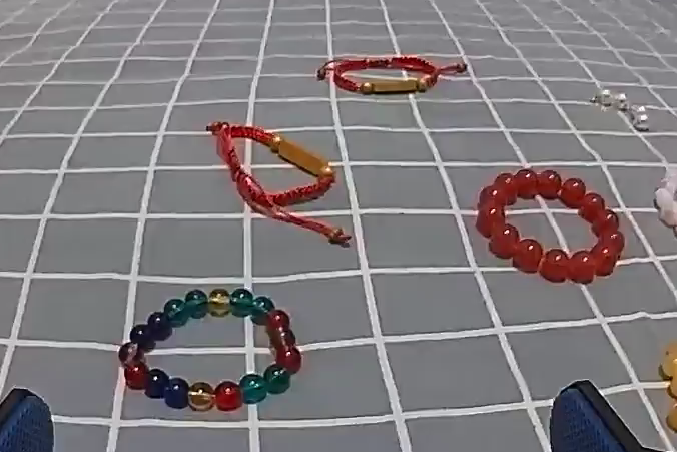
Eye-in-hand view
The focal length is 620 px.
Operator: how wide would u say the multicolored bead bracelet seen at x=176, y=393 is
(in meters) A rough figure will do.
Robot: 0.07
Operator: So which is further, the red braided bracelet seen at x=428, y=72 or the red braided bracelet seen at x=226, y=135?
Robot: red braided bracelet seen at x=428, y=72
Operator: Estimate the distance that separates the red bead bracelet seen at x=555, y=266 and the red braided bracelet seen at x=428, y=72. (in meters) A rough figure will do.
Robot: 0.20
